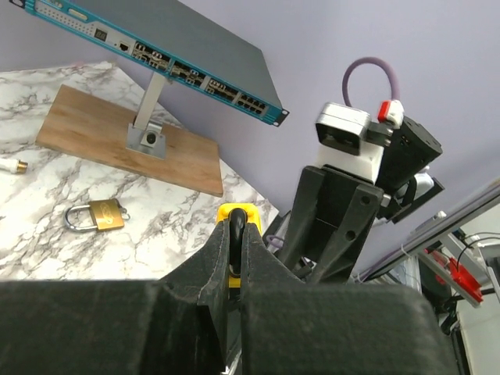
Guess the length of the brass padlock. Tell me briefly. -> Best guess, 113 millimetres.
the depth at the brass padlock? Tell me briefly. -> About 597 millimetres.
